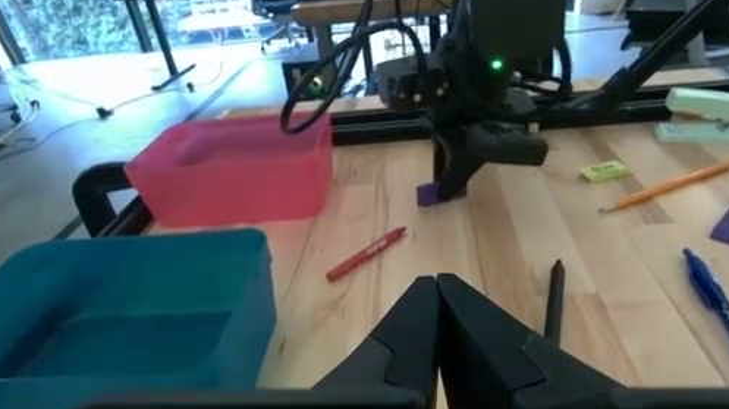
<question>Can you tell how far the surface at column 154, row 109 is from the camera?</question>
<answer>3400 mm</answer>
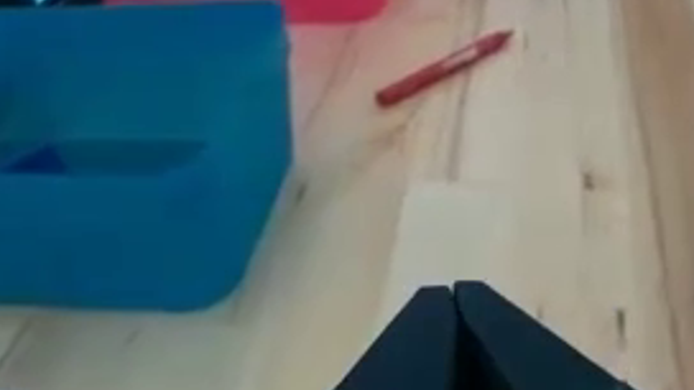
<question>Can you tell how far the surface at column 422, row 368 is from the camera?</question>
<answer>79 mm</answer>
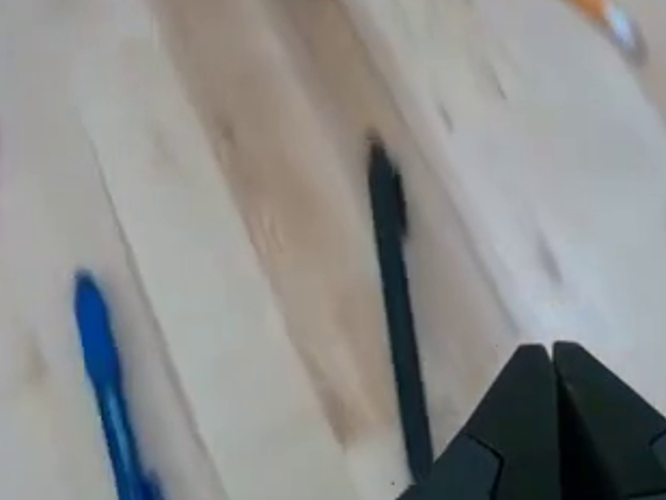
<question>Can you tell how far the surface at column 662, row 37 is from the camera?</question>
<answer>285 mm</answer>
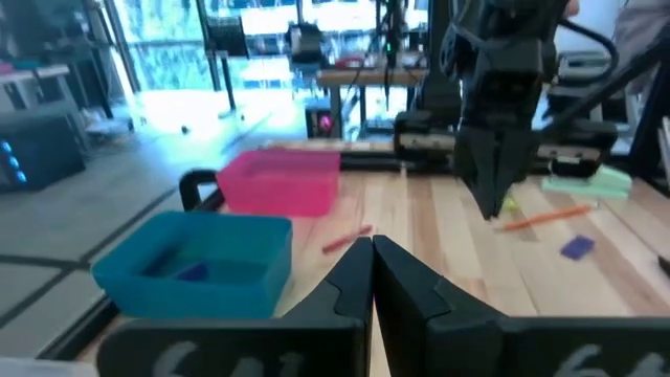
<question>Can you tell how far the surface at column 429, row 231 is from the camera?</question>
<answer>483 mm</answer>
